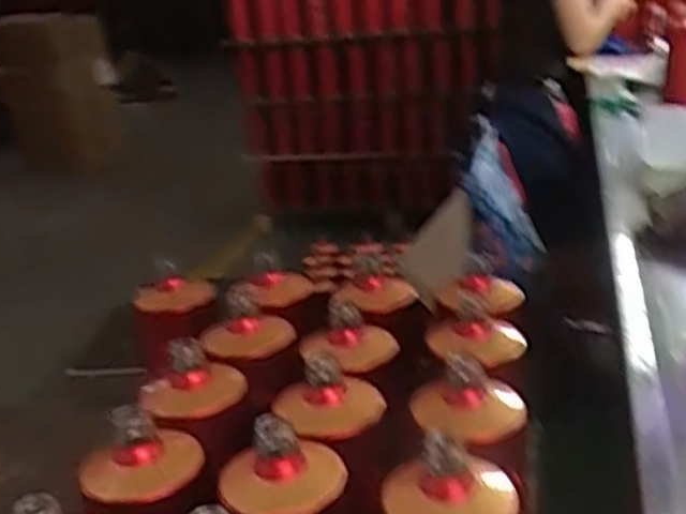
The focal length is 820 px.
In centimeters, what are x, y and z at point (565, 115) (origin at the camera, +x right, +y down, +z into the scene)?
(45.9, -29.3, 167.3)

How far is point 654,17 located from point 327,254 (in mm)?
1472

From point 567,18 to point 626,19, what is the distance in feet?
0.868

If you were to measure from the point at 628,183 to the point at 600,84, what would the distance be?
2.935 ft

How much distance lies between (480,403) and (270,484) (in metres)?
0.162

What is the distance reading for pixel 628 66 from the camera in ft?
7.468

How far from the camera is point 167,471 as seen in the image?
1.772 feet

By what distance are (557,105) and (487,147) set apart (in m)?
0.348

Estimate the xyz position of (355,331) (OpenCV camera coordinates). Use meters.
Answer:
(0.010, 0.063, 0.687)

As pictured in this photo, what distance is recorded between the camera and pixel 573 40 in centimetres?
257.2

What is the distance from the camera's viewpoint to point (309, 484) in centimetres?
50.7

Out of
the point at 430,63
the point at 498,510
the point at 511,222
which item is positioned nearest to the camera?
the point at 498,510

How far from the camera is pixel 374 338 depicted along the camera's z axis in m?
0.684

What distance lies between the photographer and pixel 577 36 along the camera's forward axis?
2553mm

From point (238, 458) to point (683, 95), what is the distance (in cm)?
152.3

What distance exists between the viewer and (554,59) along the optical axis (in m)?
2.514

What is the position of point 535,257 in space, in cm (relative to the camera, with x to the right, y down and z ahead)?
(34.3, 0.1, 144.5)

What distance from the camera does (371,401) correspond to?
23.39 inches

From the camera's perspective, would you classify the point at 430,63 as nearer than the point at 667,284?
No

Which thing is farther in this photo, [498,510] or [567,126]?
[567,126]

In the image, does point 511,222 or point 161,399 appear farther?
point 511,222

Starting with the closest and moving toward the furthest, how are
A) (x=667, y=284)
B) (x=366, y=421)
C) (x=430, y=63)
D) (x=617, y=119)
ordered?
(x=366, y=421)
(x=667, y=284)
(x=617, y=119)
(x=430, y=63)

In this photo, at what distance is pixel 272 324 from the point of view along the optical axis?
733 millimetres
